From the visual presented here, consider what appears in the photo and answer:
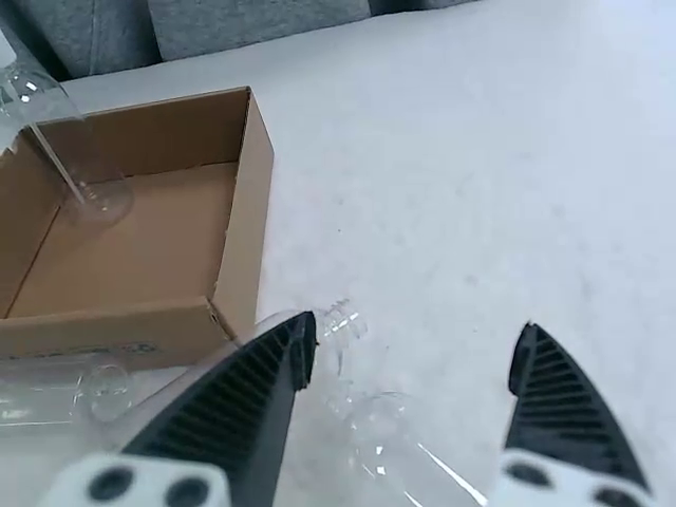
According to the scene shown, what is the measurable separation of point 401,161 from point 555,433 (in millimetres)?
230

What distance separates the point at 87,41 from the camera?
0.420 m

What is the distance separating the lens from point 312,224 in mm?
279

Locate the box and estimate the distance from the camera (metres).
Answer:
(160, 252), 0.287 metres

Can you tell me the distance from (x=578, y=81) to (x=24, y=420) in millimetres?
373

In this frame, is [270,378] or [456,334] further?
[456,334]

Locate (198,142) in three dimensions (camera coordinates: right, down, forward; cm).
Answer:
(-8.6, -7.0, 30.9)

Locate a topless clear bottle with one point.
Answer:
(363, 421)

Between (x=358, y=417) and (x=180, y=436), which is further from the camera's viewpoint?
(x=358, y=417)

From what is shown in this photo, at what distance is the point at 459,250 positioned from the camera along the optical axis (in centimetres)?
24.9

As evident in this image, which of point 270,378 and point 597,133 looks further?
point 597,133

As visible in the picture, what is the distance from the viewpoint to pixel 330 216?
0.918 ft

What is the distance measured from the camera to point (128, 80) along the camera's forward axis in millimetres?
425

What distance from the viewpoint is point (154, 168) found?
326 millimetres

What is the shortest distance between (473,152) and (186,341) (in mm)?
194

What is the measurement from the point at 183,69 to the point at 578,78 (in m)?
0.311

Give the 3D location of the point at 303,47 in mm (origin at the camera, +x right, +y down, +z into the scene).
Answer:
(-24, -169, 400)

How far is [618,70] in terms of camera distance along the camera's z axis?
0.308 meters

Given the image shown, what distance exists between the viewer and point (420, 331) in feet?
0.744
